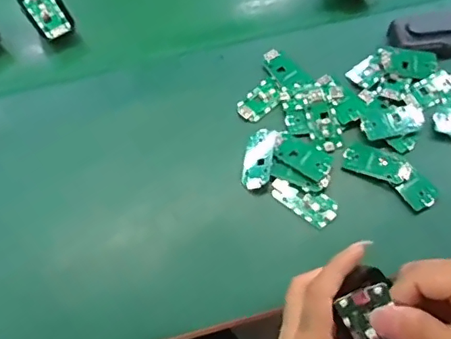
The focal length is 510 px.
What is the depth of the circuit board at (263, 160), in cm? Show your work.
Opposite edges: (267, 129), (250, 191)
Physical size ≈ 6.3 cm
Size in the image = √((267 − 250)² + (191 − 129)²) = 64 px
Distance = focal length × physical size ÷ size in the image = 510 × 6.3 ÷ 64 = 50.2 cm
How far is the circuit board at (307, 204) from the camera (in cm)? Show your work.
Opposite edges: (274, 179), (333, 220)
Physical size ≈ 6.8 cm
Size in the image = √((333 − 274)² + (220 − 179)²) = 72 px
Distance = focal length × physical size ÷ size in the image = 510 × 6.8 ÷ 72 = 48.2 cm
